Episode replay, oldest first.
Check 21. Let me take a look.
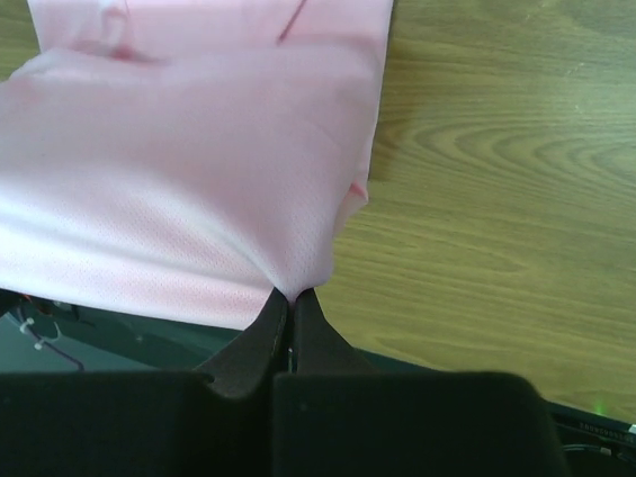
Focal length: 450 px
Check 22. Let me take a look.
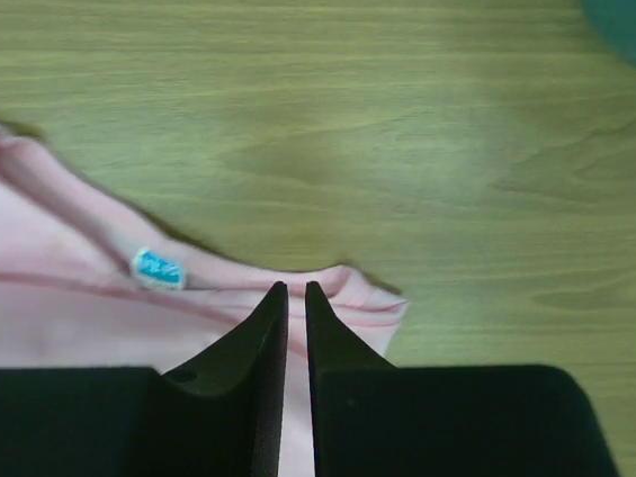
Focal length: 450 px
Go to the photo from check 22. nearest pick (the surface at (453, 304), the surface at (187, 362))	The surface at (187, 362)
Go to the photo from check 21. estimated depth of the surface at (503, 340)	30.3 centimeters
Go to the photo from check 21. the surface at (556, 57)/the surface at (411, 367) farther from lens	The surface at (411, 367)
